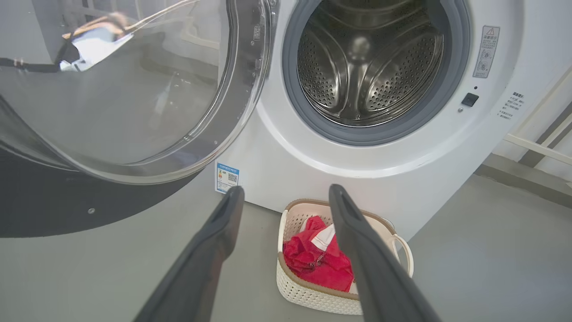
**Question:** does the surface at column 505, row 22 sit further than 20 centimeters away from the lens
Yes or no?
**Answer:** yes

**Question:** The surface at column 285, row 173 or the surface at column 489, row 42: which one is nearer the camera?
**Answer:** the surface at column 489, row 42

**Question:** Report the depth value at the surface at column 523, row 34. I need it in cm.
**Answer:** 32.4 centimeters

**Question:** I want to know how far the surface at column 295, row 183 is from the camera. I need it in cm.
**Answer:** 59.1 centimeters

